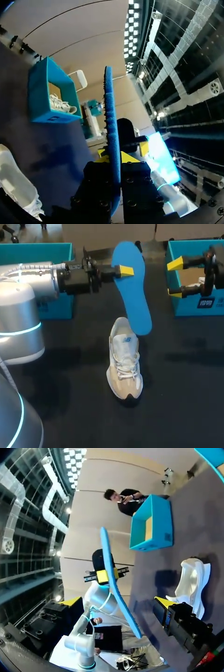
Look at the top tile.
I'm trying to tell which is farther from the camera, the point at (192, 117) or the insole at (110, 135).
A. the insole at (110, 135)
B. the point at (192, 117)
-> B. the point at (192, 117)
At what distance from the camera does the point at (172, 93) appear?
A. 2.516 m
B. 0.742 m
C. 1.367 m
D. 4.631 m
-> D. 4.631 m
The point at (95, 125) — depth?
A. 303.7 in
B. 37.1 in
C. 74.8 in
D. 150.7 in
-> C. 74.8 in
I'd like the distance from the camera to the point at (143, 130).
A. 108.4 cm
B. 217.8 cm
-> B. 217.8 cm
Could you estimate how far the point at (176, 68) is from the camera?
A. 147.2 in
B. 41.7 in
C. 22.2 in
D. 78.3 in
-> A. 147.2 in
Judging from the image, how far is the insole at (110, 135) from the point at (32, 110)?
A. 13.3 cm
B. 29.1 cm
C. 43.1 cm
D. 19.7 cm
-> C. 43.1 cm
